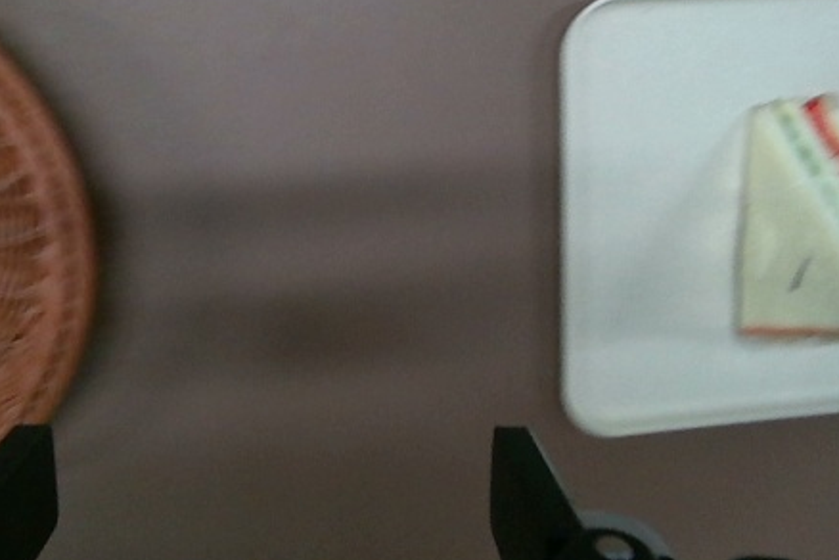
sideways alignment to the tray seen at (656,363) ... 0.21 meters to the right.
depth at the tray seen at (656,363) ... 0.45 meters.
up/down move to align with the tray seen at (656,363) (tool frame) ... 0.10 meters down.
